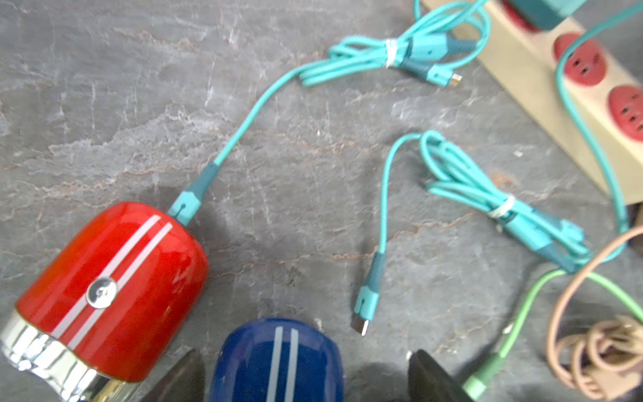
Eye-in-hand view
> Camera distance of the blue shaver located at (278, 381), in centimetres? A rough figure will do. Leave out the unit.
11
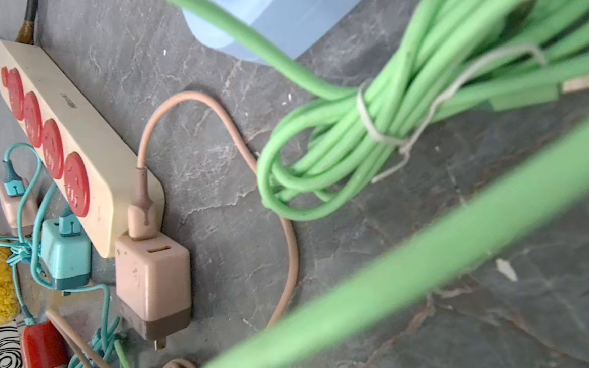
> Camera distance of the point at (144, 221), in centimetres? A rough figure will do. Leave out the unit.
19
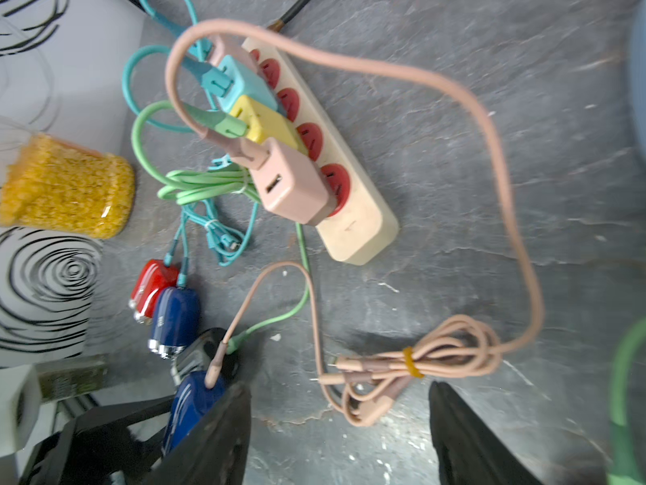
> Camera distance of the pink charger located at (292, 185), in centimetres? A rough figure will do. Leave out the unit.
15
